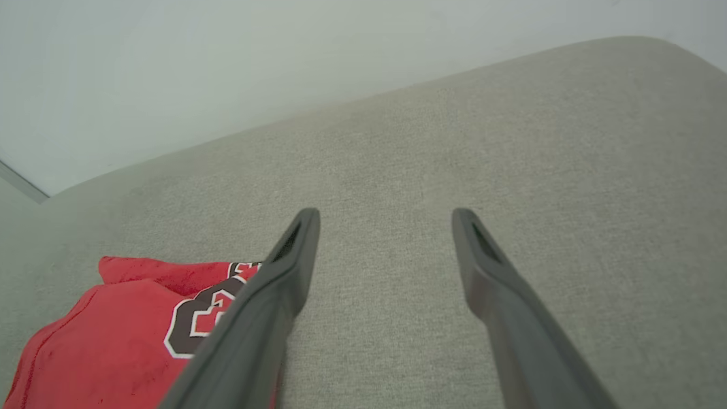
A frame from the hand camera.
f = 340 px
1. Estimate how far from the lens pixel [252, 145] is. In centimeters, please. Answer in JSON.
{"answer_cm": 47.6}
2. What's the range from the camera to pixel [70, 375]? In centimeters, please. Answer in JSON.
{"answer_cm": 23.8}
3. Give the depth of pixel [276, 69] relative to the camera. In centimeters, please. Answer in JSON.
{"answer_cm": 63.4}
